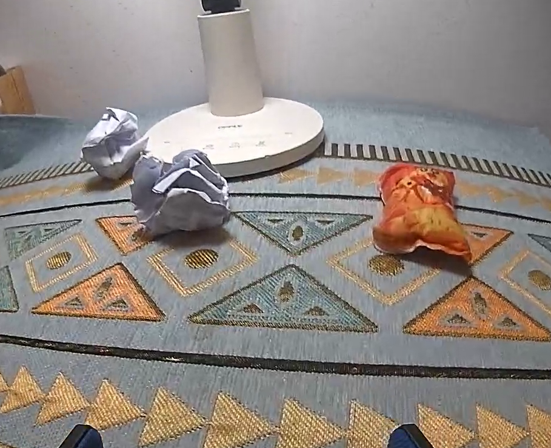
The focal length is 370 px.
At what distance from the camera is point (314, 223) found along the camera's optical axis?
22.2cm

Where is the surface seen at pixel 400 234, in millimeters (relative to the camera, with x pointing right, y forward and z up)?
(66, 190, -3)

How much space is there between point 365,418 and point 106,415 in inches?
4.13

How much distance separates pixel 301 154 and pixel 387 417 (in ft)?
0.659

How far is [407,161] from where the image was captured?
0.939 feet

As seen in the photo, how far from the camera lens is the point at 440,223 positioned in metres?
0.186

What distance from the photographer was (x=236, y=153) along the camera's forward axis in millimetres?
270

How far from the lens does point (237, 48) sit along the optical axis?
301 mm

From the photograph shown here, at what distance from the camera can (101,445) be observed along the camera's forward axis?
95mm

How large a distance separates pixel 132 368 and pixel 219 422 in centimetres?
4.9

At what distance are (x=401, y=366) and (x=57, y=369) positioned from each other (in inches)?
6.20

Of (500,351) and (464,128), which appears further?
(464,128)

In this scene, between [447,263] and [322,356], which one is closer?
[322,356]

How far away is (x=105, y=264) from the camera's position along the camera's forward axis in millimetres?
205

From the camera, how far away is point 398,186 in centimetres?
21.8

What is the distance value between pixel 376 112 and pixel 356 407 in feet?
1.055

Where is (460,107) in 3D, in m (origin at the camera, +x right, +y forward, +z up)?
(0.202, 0.366, 0.141)

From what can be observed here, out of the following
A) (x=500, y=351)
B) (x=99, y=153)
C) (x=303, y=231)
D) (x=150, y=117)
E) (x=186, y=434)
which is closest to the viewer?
(x=186, y=434)

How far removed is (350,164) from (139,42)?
0.897 feet

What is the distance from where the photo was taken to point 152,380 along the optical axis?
140mm

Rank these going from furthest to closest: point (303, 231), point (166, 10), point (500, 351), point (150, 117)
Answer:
point (150, 117) > point (166, 10) > point (303, 231) > point (500, 351)

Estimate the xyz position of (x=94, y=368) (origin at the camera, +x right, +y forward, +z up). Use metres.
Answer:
(-0.082, 0.146, -0.062)

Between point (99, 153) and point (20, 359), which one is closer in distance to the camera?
point (20, 359)
